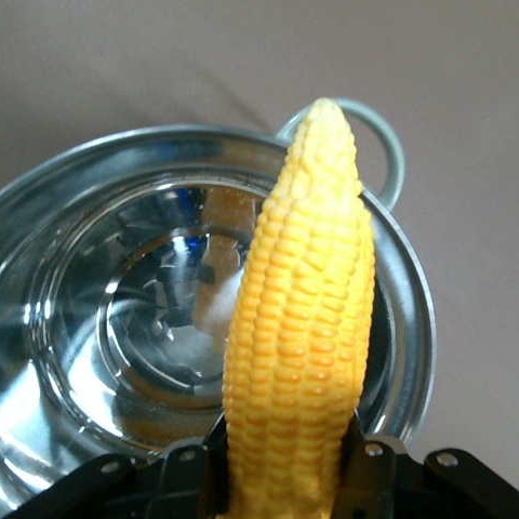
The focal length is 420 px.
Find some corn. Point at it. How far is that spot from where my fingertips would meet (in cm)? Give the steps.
Where the fingertips would meet: at (291, 413), depth ≈ 16.4 cm
Corn: at (298, 335), depth ≈ 11.1 cm
Ahead = object depth - fingertip depth = 11.1 - 16.4 = -5.3 cm
Right of the fingertips ≈ 0.5 cm
Down from the fingertips ≈ -4.0 cm
Total distance = √(ahead² + right² + down²) = √((-5.3)² + 0.5² + (-4.0)²) = 6.7 cm
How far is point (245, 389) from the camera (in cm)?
11.3
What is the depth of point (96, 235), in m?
0.228
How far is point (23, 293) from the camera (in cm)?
21.0
